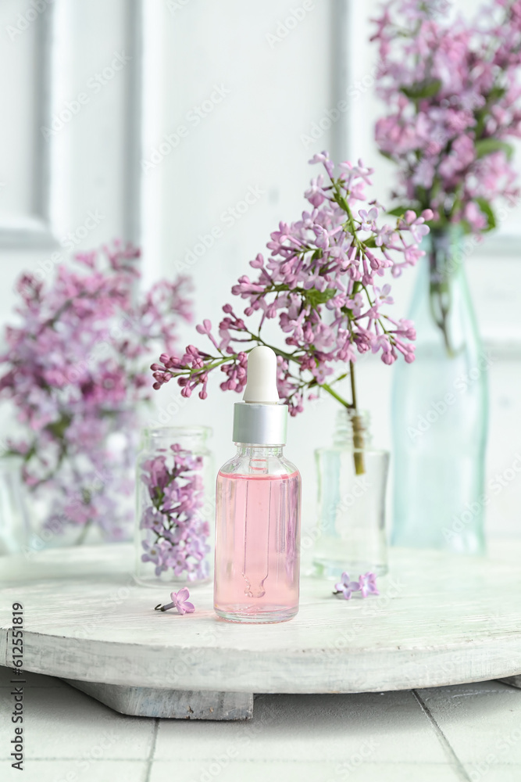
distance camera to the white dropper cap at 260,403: 46.2 cm
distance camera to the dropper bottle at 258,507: 46.9 cm
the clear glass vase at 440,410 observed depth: 66.8 cm
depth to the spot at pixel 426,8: 67.2 cm
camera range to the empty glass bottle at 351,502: 55.2 cm
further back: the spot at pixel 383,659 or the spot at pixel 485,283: the spot at pixel 485,283
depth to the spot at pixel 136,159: 82.1 cm
